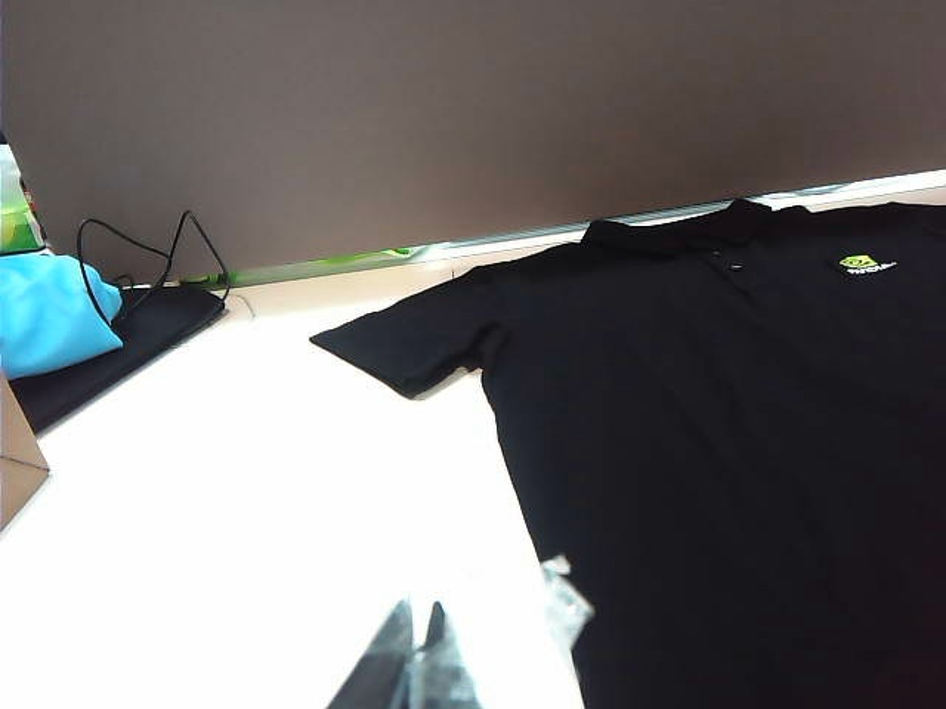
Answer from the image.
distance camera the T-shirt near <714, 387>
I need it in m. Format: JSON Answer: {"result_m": 0.447}
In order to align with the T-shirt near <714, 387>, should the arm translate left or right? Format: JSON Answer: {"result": "right"}
